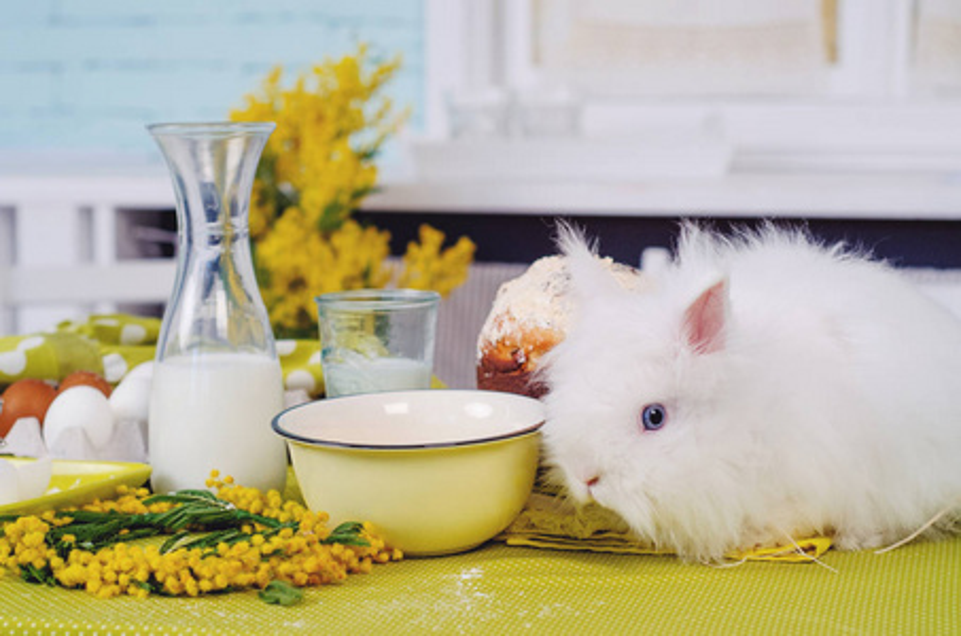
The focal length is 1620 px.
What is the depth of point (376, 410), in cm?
97.6
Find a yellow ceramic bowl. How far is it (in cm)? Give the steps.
Position in the image: (418, 463)
Edge pixels: (291, 456), (535, 469)
Size in the image = sqrt((535 - 291)**2 + (469 - 456)**2) = 244 px
Real size ~ 13.4 cm
Distance from the camera = focal length * real size / size in the image = 1620 * 13.4 / 244 = 89.0 cm
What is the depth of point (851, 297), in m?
0.935
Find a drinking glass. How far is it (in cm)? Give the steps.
Position in the image: (376, 340)
Edge pixels: (321, 355), (435, 325)
Size in the image = sqrt((435 - 321)**2 + (355 - 325)**2) = 118 px
Real size ~ 7.5 cm
Distance from the camera = focal length * real size / size in the image = 1620 * 7.5 / 118 = 103.0 cm
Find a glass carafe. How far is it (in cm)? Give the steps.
Position in the image: (213, 319)
Edge pixels: (204, 484), (213, 124)
Size in the image = sqrt((213 - 204)**2 + (484 - 124)**2) = 360 px
Real size ~ 21.9 cm
Distance from the camera = focal length * real size / size in the image = 1620 * 21.9 / 360 = 98.5 cm
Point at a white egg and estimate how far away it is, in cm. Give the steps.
Position in the image: (79, 416)
Edge pixels: (43, 420), (113, 414)
Size in the image = sqrt((113 - 43)**2 + (420 - 414)**2) = 70 px
Real size ~ 4.6 cm
Distance from the camera = focal length * real size / size in the image = 1620 * 4.6 / 70 = 106.5 cm
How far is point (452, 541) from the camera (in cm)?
89.8
